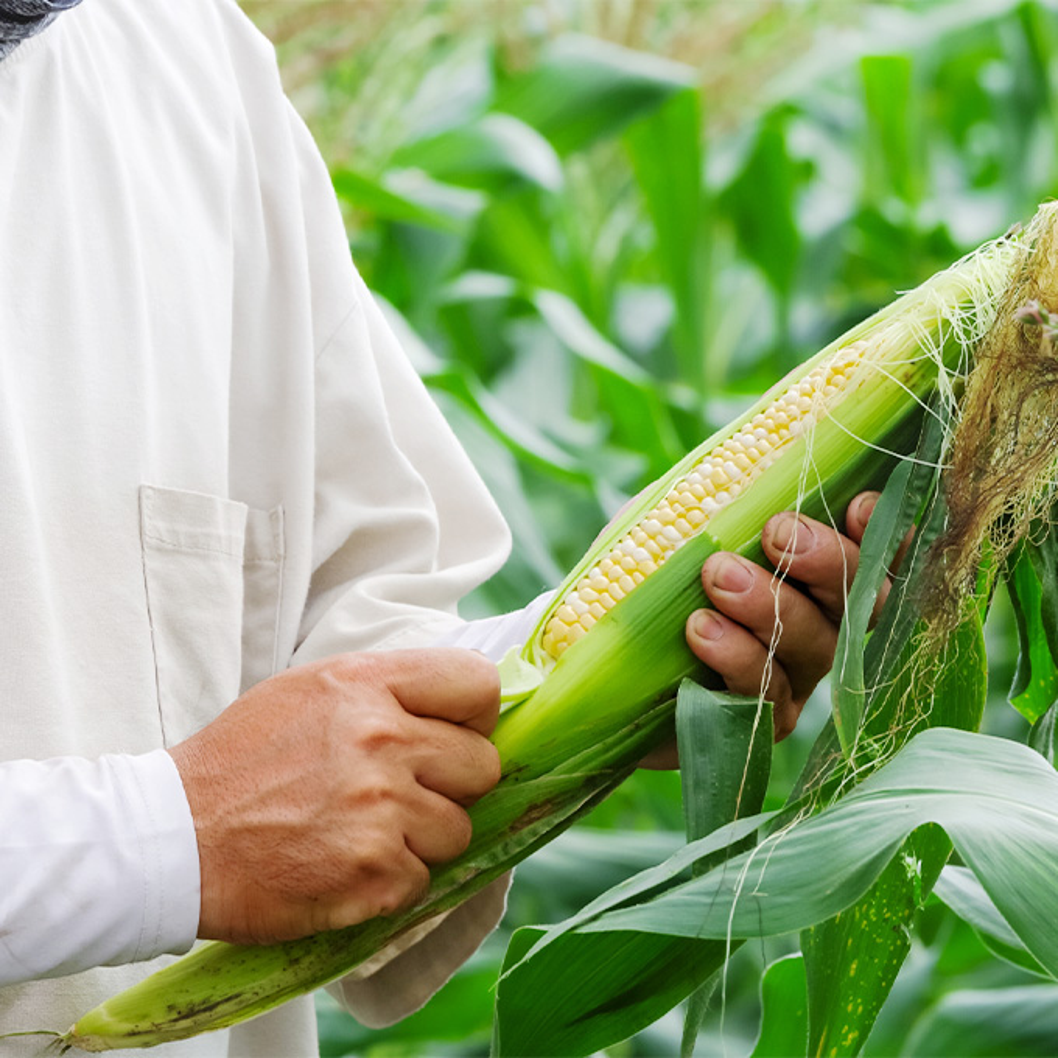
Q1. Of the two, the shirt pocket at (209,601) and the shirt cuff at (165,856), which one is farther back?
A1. shirt pocket

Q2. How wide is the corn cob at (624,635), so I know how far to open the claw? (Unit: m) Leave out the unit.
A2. 0.060

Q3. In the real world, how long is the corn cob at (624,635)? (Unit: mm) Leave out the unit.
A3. 457

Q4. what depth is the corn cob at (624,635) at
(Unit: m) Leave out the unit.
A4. 0.786

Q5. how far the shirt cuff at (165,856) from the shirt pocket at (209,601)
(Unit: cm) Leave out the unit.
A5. 16.1

